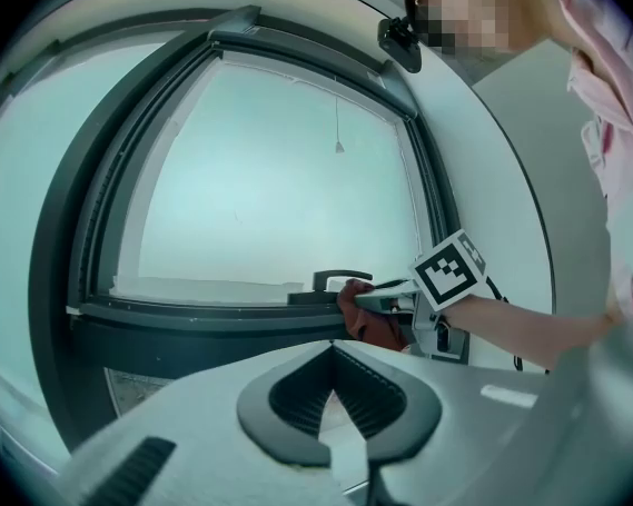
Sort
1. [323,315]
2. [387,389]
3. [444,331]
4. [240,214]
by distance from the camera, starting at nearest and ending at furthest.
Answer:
[387,389]
[444,331]
[323,315]
[240,214]

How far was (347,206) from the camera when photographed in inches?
16.23

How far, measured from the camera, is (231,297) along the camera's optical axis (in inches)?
10.84

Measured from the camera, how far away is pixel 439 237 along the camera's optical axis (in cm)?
45.1

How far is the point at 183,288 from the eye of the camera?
246mm

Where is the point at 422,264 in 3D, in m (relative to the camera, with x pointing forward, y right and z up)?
(0.172, 0.121, -0.012)

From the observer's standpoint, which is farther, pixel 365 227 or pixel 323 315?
pixel 365 227

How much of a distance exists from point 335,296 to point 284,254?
128 mm

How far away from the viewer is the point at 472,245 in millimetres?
162

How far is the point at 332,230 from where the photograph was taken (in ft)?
1.249

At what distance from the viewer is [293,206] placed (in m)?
0.354

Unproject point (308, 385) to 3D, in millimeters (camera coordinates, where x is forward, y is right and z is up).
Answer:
(76, -5, -71)

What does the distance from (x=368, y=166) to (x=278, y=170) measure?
0.289m

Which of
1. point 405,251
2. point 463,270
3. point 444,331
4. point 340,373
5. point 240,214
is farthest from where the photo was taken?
point 405,251

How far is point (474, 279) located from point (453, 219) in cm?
44.2

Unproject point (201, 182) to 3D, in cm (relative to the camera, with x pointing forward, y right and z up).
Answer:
(28.8, -22.8, 14.0)

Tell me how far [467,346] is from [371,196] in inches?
21.97

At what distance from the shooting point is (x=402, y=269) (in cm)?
45.4

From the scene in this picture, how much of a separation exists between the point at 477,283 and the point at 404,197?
47.4cm

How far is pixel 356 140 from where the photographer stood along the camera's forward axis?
18.98 inches

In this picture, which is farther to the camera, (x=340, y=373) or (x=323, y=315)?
(x=323, y=315)

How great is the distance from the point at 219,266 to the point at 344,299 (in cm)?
22.8

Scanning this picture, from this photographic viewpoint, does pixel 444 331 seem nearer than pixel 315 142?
Yes
